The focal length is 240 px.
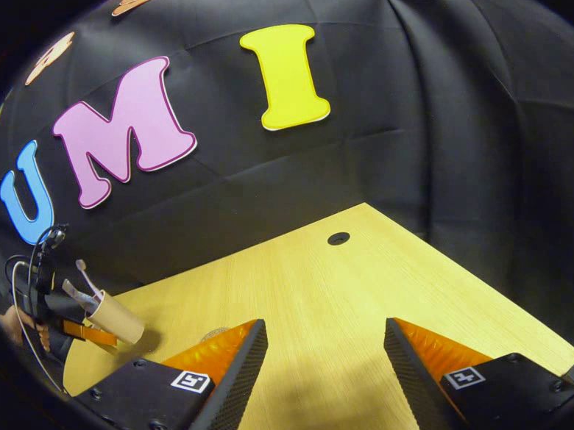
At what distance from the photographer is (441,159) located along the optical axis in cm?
49.1

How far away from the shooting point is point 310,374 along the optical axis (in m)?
0.236

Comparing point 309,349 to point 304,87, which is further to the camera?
point 304,87

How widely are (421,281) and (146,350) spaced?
558 mm

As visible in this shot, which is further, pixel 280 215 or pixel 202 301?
pixel 280 215

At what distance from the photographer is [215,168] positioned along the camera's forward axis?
52.7 centimetres

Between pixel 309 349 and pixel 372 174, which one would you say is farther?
pixel 372 174

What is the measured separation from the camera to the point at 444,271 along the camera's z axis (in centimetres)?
30.7

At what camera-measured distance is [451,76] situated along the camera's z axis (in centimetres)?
35.7

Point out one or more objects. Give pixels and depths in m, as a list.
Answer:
- desktop (313, 295): 0.385 m

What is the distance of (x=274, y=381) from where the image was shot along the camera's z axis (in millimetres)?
240

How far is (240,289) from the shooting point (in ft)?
1.555

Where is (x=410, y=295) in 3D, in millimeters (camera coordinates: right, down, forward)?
(182, 138, 297)

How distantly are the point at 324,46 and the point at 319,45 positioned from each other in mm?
12

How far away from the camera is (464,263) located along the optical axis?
519 millimetres

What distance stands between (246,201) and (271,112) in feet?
0.818

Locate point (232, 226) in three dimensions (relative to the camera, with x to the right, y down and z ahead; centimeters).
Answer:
(-14.3, 3.2, 60.9)

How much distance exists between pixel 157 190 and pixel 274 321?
0.425 meters
